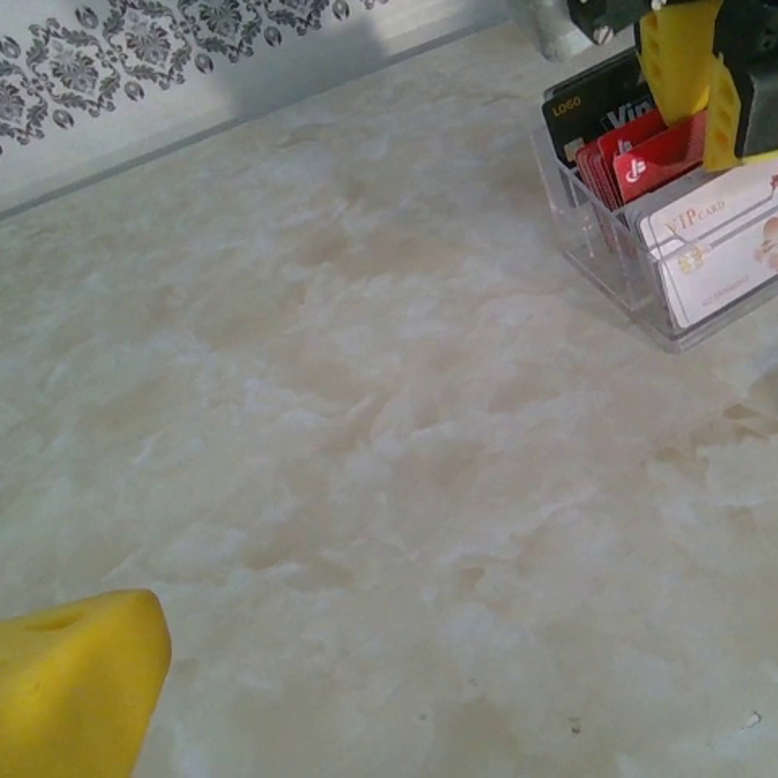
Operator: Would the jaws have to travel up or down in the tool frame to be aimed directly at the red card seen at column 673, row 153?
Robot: To aim directly at the red card seen at column 673, row 153, the end effector must shift, in its own frame, up.
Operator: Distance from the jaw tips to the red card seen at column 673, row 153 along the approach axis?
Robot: To be level with the red card seen at column 673, row 153, the gripper must still advance 235 millimetres.
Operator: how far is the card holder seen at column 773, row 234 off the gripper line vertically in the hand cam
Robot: In the wrist view, the vertical jog that puts the tool tip in line with the card holder seen at column 773, row 234 is 9 millimetres up.
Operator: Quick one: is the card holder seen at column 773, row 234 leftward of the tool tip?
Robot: No.
